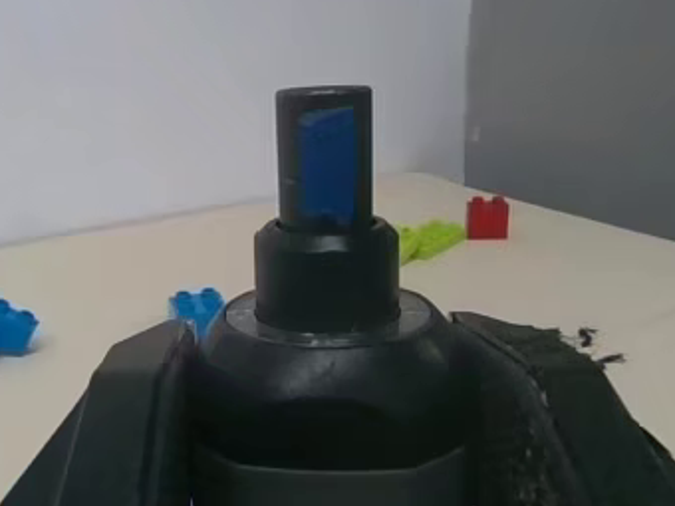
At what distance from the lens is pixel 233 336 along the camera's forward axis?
0.282ft

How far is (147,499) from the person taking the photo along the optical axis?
0.206 feet

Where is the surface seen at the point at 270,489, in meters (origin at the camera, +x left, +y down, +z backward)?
(0.007, 0.025, -0.080)

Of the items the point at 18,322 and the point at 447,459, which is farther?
the point at 18,322

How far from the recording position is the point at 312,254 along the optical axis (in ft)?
0.273

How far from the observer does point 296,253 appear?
8.3 cm

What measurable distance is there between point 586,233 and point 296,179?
0.590 m

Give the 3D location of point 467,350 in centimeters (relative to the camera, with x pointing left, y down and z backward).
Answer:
(-1.4, 1.1, -8.8)

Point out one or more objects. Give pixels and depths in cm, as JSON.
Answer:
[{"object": "electric screwdriver", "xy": [324, 469], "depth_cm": 7.9}]

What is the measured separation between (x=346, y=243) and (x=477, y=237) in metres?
0.556

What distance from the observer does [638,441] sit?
0.225ft

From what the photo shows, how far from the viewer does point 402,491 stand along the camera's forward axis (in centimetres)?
8.0

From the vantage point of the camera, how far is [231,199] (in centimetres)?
74.8

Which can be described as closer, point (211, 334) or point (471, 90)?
point (211, 334)

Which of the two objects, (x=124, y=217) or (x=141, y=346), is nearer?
(x=141, y=346)

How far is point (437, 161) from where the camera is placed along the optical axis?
2.884ft
